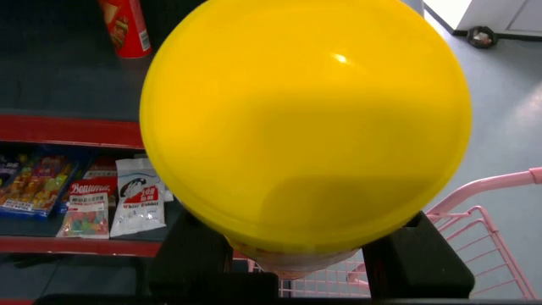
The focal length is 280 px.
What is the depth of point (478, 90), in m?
2.288
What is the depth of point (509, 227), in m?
1.457
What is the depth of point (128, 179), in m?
0.765
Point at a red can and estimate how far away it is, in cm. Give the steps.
Location: (123, 15)
Edges: (109, 32), (143, 20)
Span in the image = √((143 - 109)² + (32 - 20)²) = 36 px
Actual span ≈ 6.1 cm
Depth = focal length · actual span / span in the image = 280 · 6.1 / 36 = 47.4 cm
